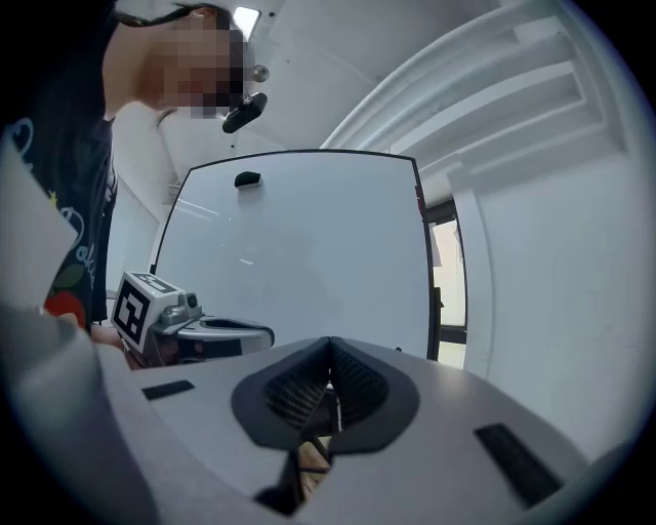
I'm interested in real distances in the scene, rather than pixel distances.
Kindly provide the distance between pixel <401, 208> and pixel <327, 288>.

roughly 39.9 cm

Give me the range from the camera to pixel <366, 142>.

roughly 82.5 cm

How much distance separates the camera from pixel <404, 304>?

roughly 46.0 cm

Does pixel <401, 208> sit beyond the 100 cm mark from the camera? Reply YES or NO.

NO

